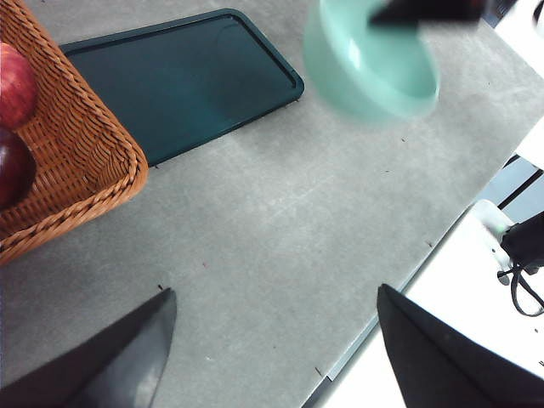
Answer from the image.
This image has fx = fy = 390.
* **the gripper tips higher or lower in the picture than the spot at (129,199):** lower
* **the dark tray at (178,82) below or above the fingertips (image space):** above
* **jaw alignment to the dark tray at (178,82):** left 115 millimetres, up 47 millimetres
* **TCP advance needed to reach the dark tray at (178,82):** 360 millimetres
